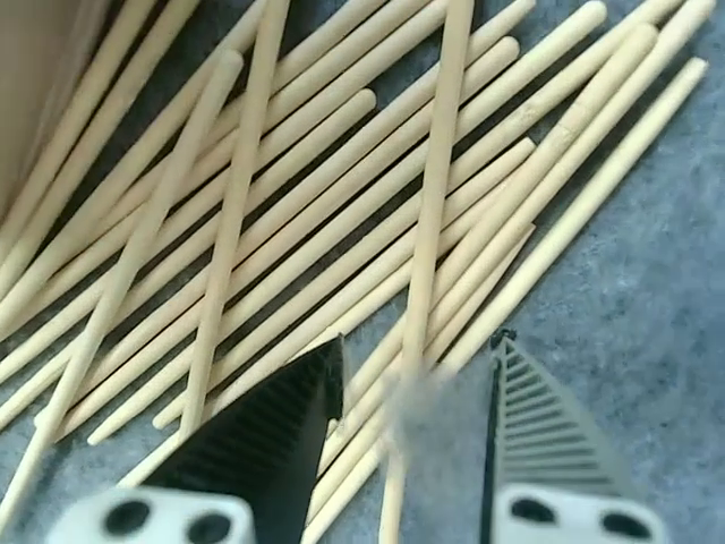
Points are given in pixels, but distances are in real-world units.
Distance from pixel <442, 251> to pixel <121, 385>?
Roughly 110 mm
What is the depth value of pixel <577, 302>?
Roughly 138 mm
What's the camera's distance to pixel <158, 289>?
Roughly 153 mm
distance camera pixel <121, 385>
Roughly 163 mm
